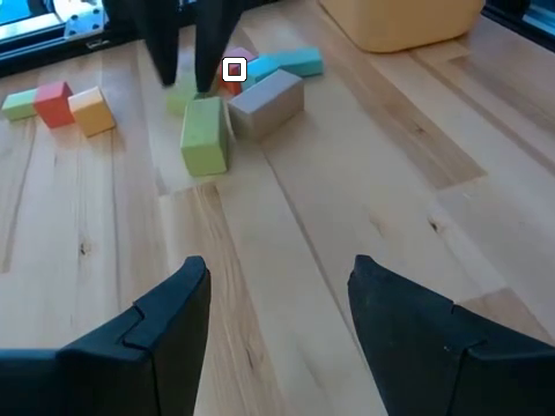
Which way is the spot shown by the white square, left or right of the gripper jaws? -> Left
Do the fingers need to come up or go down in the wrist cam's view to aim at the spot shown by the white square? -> Up
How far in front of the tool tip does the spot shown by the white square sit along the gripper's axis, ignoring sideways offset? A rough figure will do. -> 0.26 m
